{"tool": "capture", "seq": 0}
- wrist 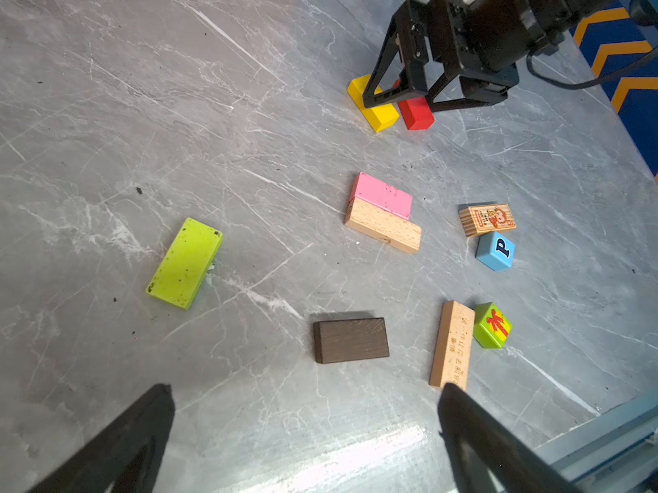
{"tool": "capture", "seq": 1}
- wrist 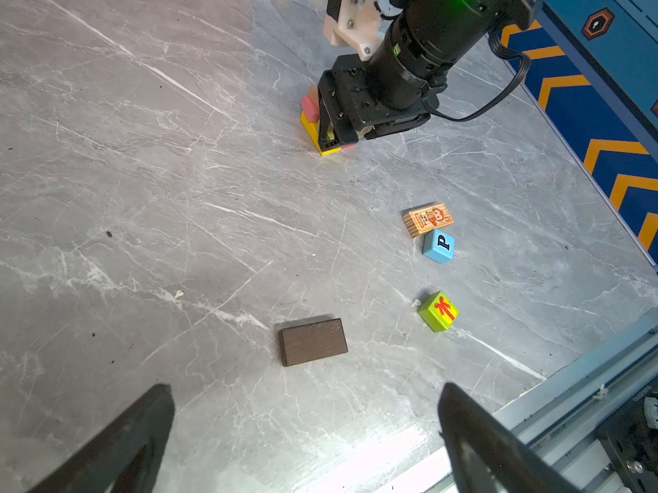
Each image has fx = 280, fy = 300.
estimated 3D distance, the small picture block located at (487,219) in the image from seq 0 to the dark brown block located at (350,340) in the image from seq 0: 21.0 cm
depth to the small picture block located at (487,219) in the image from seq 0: 32.2 cm
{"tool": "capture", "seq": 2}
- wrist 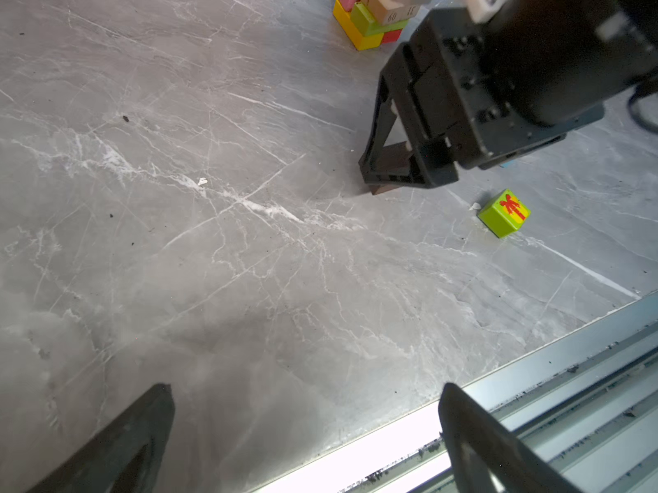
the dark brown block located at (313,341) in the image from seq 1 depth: 25.3 cm
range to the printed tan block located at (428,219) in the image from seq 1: 35.8 cm
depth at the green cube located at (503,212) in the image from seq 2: 25.5 cm
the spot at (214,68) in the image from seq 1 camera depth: 35.2 cm
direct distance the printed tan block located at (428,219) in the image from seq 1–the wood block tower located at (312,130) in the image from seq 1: 18.1 cm
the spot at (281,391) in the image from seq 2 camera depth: 18.2 cm
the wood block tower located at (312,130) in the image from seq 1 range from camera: 35.6 cm
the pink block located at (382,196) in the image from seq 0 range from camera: 28.1 cm
